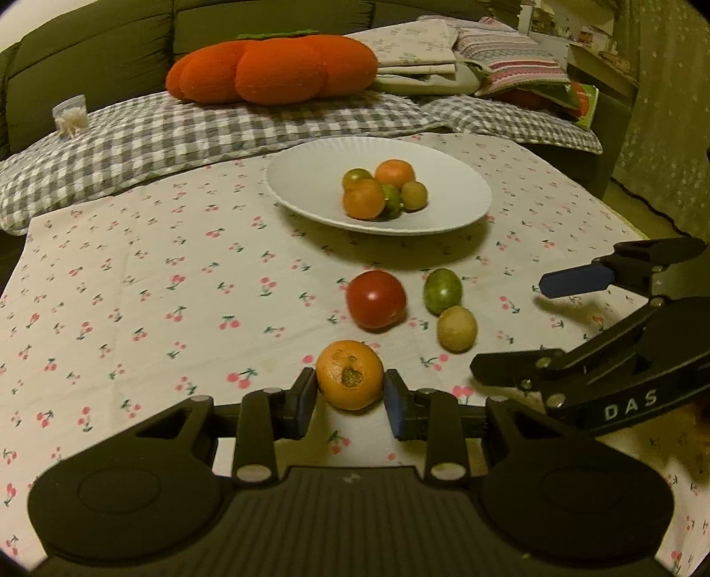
Moving the green fruit at (442, 291) over to the orange pumpkin-shaped pillow at (275, 67) requires a horizontal shift in the frame to the left.
Against the green fruit at (442, 291), in depth from the camera, the grey checked cushion at (178, 133) is farther.
Pushing the yellow-green fruit at (456, 327) to the orange pumpkin-shaped pillow at (275, 67) moves it, in depth from the camera, farther
The position of the white plate at (311, 164), relative to the orange pumpkin-shaped pillow at (275, 67) in the camera's left/right, up/down and forward/back directions, is 2.3 inches right, 6.6 inches down and 1.1 inches back.
